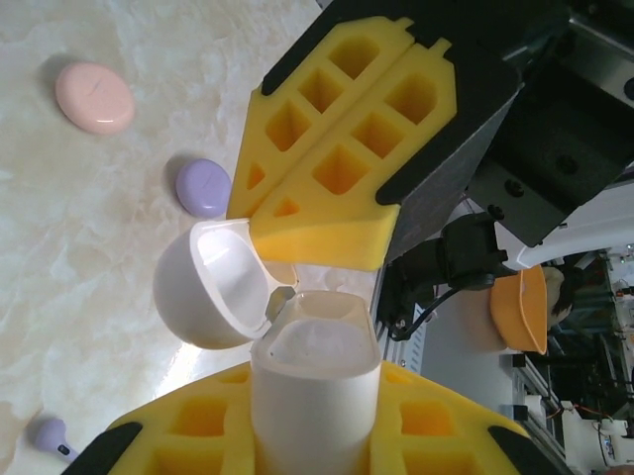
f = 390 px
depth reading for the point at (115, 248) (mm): 265
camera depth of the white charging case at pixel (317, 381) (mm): 55
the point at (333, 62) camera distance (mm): 99
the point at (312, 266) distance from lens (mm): 412
